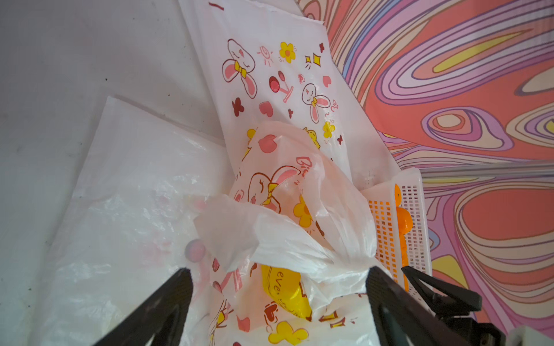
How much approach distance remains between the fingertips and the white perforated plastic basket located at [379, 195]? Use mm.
301 mm.
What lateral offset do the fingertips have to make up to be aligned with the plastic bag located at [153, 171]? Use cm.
Left: 13.1 cm.
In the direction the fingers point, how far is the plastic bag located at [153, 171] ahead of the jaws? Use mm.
119 mm.
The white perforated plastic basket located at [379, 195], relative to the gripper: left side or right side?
Right.
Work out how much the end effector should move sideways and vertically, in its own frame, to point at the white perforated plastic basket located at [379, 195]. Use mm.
Right: 228 mm; down: 155 mm.
